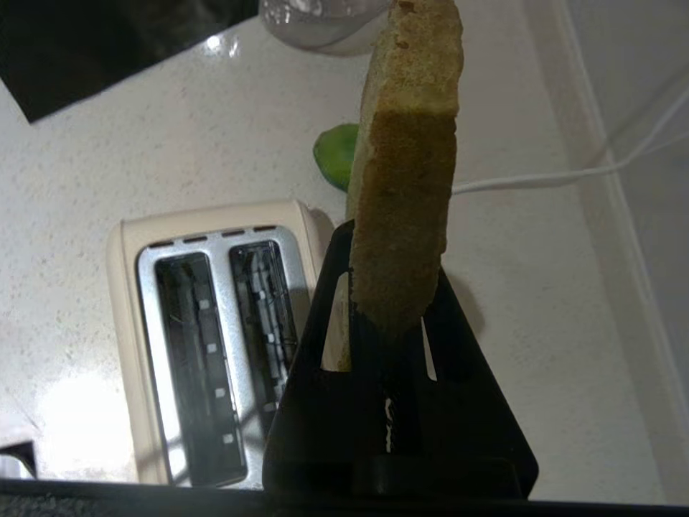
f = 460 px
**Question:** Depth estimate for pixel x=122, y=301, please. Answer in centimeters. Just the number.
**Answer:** 25

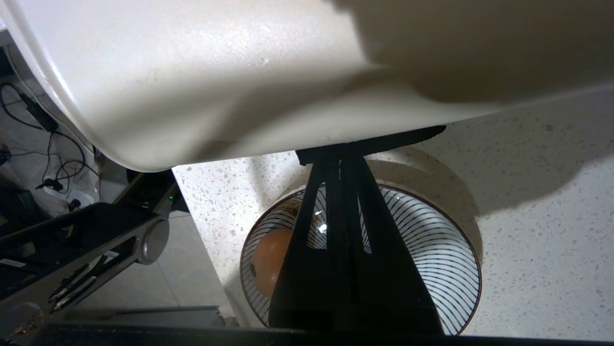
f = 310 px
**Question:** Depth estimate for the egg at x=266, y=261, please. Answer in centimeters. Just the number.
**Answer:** 23

